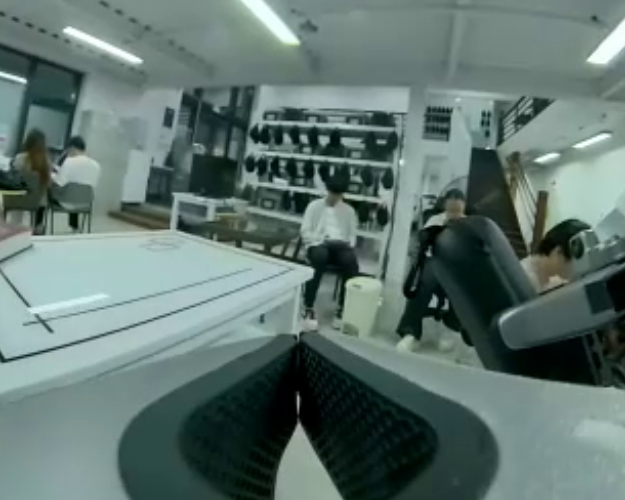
1. How far into the scene is the spot at 220,1, counting from the camera?
8.0 ft.
2. depth from camera for the spot at 519,17
6.7 ft.
3. What's the depth of the spot at 349,267 in this frame?
8.2 ft.
4. Looking at this photo, what's the depth of the spot at 476,287?
0.7 ft.
5. Range to the spot at 343,154?
11.7 ft.
6. How far is the spot at 343,154 from the spot at 220,1?
7.4 ft.
7. Based on this photo, what's the distance between the spot at 349,267 and the spot at 56,173?
10.2 ft.
